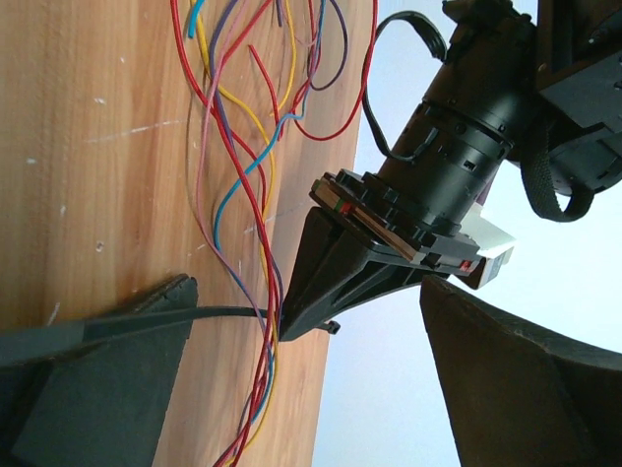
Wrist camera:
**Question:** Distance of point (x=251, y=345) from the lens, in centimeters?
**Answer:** about 24.4 centimeters

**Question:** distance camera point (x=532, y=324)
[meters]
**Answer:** about 0.096 meters

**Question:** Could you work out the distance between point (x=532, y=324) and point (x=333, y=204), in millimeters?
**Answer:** about 132 millimeters

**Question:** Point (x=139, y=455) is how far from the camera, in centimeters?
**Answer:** about 10.2 centimeters

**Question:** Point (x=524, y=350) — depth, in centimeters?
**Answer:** about 7.9 centimeters

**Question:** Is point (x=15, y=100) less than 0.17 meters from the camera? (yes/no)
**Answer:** yes

